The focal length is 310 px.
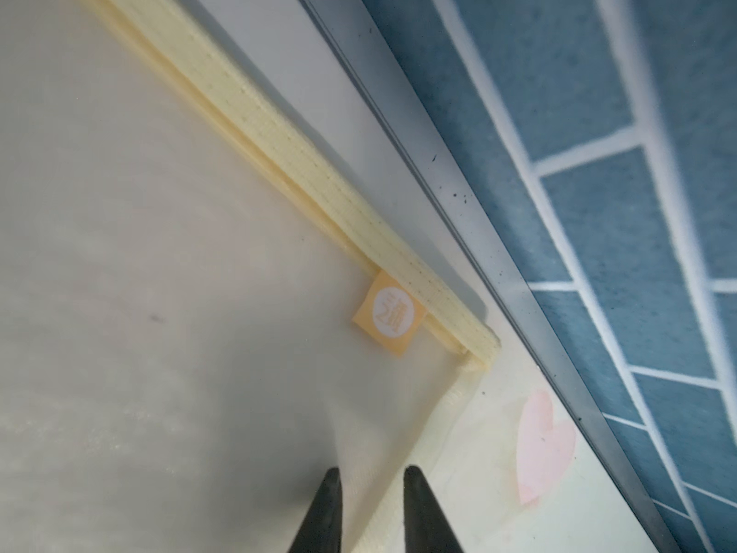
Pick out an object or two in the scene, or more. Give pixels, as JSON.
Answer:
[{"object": "cream mesh pencil pouch", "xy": [131, 238]}]

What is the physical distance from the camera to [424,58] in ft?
0.42

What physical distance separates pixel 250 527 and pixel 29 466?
0.05 m

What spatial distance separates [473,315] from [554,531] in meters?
0.14

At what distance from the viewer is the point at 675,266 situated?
0.12 metres

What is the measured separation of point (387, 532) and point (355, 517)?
0.050ft

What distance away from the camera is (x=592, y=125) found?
0.11 meters

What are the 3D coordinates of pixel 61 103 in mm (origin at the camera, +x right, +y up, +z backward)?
(-67, 35, -71)

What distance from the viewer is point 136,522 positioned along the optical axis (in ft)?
0.24

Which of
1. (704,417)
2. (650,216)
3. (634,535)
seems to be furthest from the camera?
(634,535)

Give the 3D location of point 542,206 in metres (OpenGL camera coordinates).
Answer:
(0.076, 0.028, -0.137)

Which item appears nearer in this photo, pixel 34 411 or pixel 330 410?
pixel 34 411

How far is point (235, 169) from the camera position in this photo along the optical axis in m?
0.09

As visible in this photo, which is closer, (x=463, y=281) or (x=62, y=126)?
(x=62, y=126)

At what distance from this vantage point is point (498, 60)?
11.3 cm

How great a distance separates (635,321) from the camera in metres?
0.14

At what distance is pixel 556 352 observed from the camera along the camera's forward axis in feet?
0.60

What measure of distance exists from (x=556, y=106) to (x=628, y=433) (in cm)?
22.4
